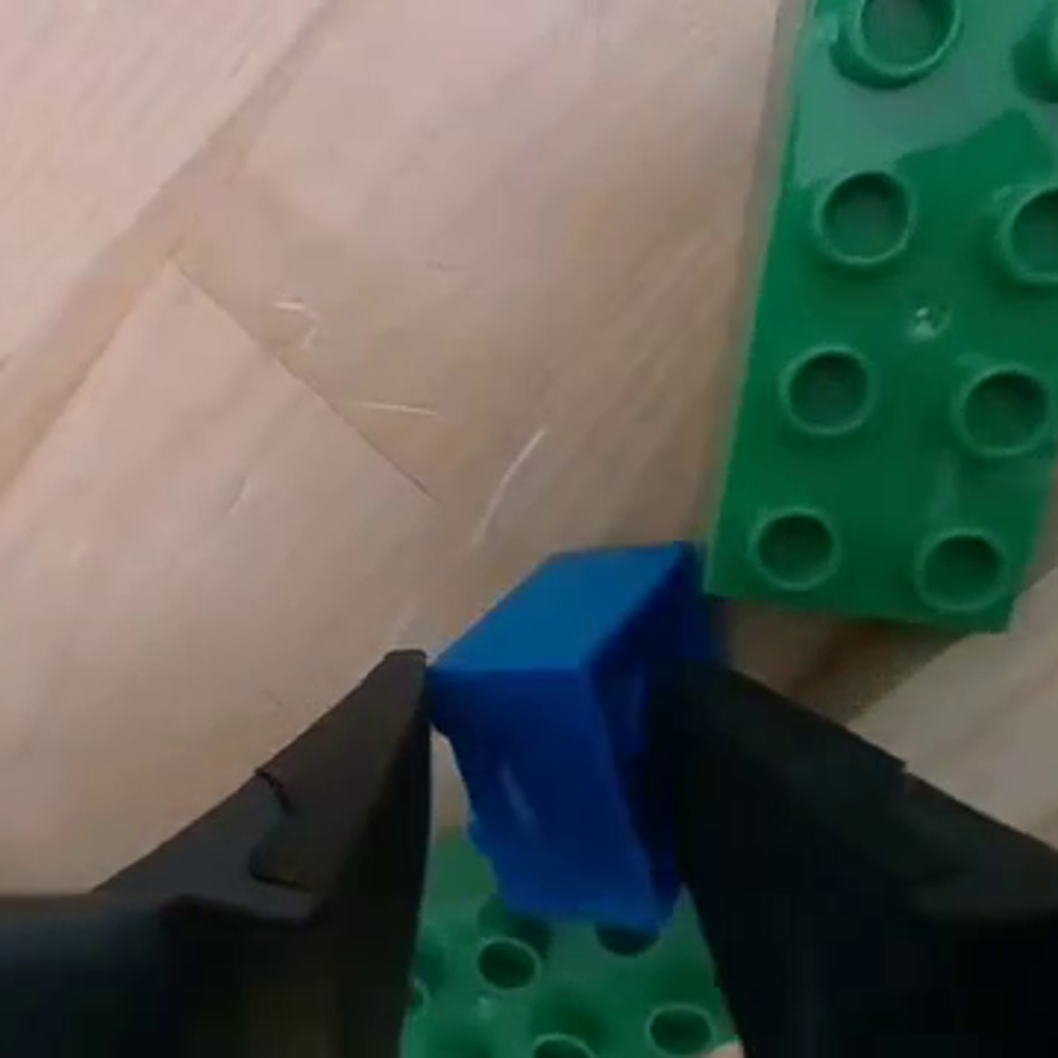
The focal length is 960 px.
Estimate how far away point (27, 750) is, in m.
0.150
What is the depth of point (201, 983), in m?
0.043
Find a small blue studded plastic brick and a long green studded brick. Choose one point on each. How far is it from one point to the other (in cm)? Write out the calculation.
Small blue studded plastic brick: pixel (571, 739), depth: about 9.4 cm
Long green studded brick: pixel (944, 295), depth: about 8.9 cm
Gap across the image: about 5.5 cm
Depth gap = 9.4 - 8.9 = 0.5 cm
Distance = sqrt(gap across the image^2 + depth gap^2) = sqrt(5.5^2 + 0.5^2) = 5.5 cm
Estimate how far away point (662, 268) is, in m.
0.111
